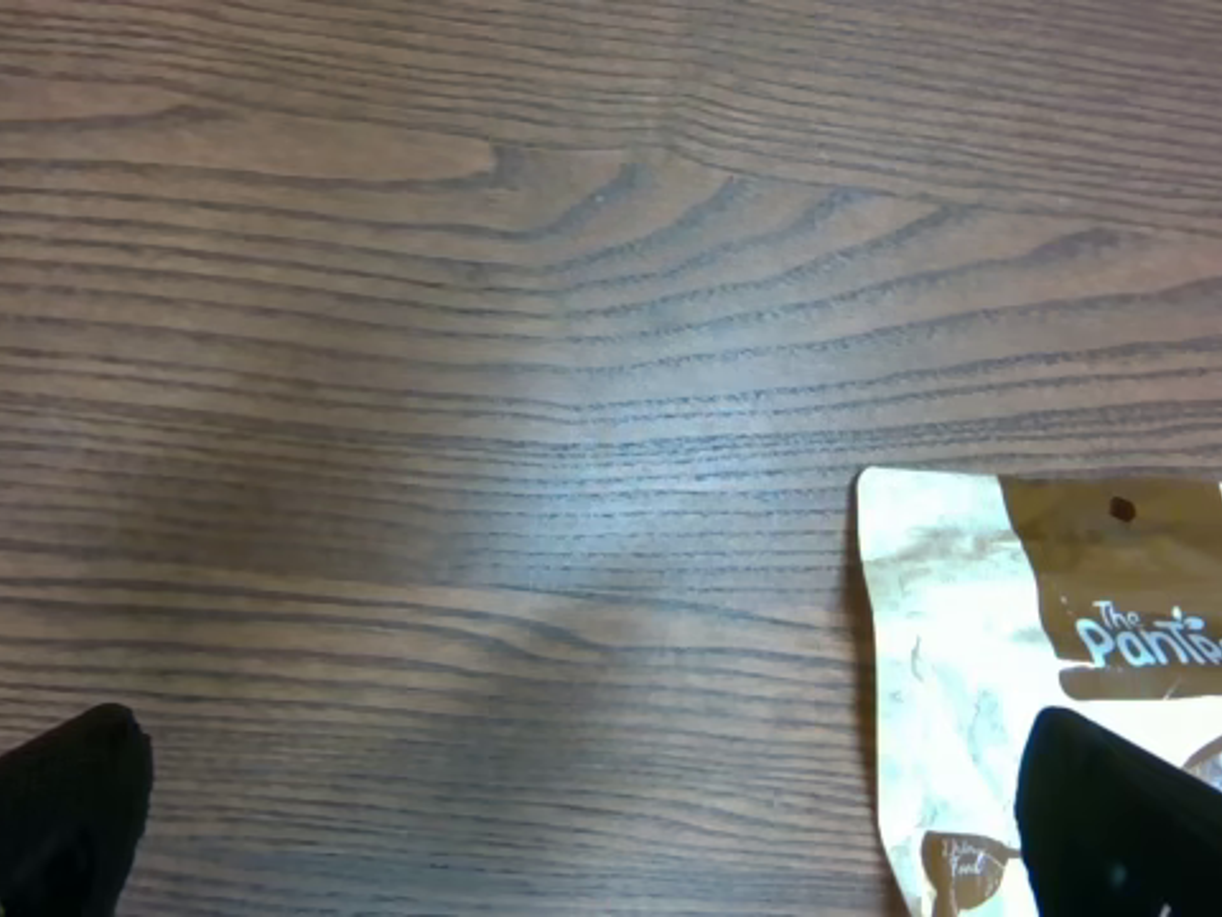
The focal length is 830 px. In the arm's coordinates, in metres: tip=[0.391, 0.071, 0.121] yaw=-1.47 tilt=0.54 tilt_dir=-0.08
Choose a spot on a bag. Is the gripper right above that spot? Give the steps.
Bag: pixel (1162, 607)
Going straight down, the gripper lands at: (519, 622)
Gap right in the image ≈ 0.178 m
Gap up in the image ≈ 0.004 m
Image right, in the arm's axes = (cos(yaw), sin(yaw)) = (cos(-1.47), sin(-1.47)) = (0.101, -0.995)
Image up, in the arm's axes = (-sin(yaw), cos(yaw)) = (0.995, 0.101)
Move = gap right · image right + gap up · image up = 0.178 · (0.101, -0.995) + 0.004 · (0.995, 0.101) = (0.022, -0.177) m
Goal = tip + move = (0.391, 0.071) + (0.022, -0.177) = (0.413, -0.106) m
Length of the move = √(0.022² + (-0.177)²) = 0.178 m
Lined up (within 0.02 m)? 0.178 ≥ 0.02, so no
